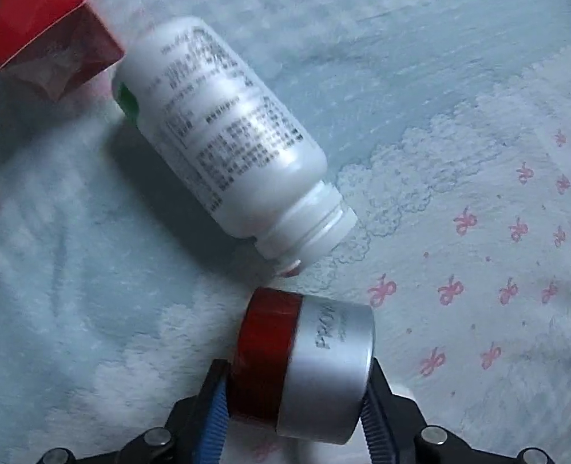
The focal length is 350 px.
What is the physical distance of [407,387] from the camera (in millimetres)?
156

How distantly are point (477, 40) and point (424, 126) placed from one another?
96 millimetres

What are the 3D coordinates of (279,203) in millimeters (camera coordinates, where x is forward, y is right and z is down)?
(114, -2, -9)

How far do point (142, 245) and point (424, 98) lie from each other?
0.163 m

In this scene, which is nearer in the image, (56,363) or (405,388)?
(56,363)

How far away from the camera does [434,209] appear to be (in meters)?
0.169

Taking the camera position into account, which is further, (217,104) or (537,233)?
(537,233)

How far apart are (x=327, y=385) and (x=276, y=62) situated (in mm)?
149

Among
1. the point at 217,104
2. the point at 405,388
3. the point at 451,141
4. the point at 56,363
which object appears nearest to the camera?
the point at 217,104

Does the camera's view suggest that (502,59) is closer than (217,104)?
No

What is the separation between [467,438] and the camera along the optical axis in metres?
0.159

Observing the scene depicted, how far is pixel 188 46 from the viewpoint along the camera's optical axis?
0.356 feet

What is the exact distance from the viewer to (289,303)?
112 millimetres

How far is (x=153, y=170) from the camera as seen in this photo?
150 millimetres

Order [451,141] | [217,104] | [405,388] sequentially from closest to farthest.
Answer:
[217,104]
[405,388]
[451,141]

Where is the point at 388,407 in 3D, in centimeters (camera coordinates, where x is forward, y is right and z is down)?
(8.0, 2.7, 4.5)

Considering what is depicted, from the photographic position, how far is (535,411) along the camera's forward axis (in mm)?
166

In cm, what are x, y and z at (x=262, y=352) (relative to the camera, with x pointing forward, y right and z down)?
(9.9, -0.7, 3.5)

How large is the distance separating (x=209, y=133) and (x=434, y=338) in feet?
0.465

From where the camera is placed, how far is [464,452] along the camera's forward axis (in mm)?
57

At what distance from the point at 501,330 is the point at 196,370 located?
16.5 centimetres

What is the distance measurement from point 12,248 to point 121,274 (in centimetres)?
6.3

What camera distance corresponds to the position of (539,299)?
0.569 ft
